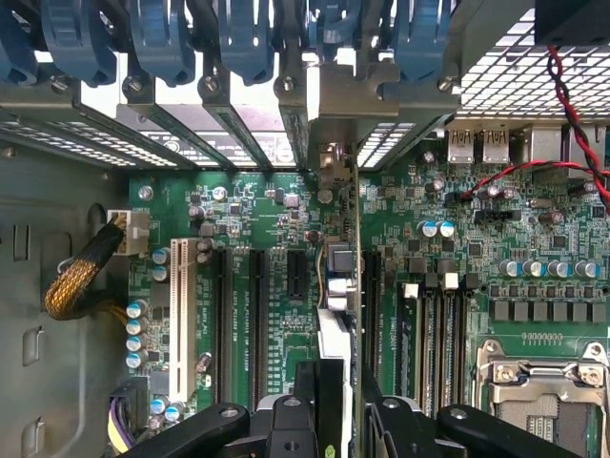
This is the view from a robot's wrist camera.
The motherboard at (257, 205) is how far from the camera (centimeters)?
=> 20.8cm
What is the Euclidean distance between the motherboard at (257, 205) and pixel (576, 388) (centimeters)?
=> 19.8cm
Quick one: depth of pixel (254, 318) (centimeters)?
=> 20.8cm
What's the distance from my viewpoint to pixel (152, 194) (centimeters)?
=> 20.9cm
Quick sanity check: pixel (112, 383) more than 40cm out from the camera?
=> No
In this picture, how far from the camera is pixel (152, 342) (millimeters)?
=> 208mm
